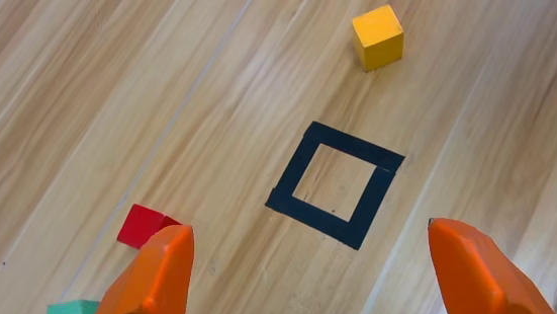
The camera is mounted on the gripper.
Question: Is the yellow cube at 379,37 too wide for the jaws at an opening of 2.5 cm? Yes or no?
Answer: Yes.

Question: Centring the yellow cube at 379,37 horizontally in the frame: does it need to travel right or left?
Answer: left

